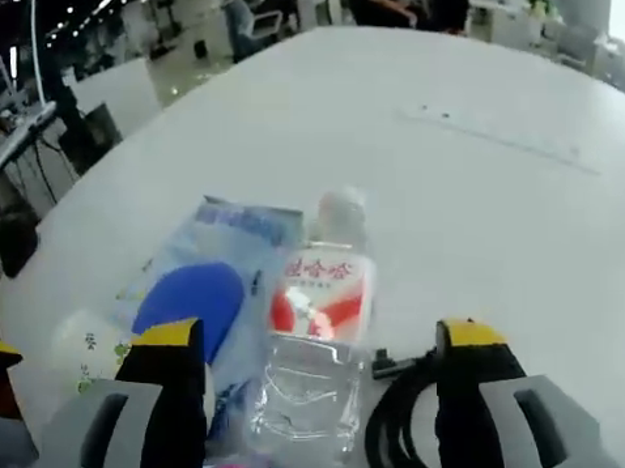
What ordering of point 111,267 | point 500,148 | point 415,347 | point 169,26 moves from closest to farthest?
1. point 415,347
2. point 111,267
3. point 500,148
4. point 169,26

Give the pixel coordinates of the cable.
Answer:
(403, 450)

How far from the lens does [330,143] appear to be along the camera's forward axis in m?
0.291

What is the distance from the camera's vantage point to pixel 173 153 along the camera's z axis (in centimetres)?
33.7

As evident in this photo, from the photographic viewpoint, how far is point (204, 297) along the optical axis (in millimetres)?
182

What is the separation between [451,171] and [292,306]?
0.203m

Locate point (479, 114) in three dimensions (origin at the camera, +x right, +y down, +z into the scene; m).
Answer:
(0.223, -0.153, 0.296)

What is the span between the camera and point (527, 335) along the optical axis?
0.443 feet

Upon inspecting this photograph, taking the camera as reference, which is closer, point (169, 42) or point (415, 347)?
point (415, 347)

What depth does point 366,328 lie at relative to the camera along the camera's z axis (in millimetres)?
124

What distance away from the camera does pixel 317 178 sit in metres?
0.258

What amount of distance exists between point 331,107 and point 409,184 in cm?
17.8

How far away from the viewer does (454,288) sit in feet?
0.557

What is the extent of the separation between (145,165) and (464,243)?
0.392 metres

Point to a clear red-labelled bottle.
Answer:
(318,314)

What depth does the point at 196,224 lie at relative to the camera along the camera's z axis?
0.221 metres

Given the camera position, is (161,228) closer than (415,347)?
No

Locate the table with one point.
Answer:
(522, 154)

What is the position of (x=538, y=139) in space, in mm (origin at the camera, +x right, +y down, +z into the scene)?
(287, -110, 250)

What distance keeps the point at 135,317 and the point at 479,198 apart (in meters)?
0.302
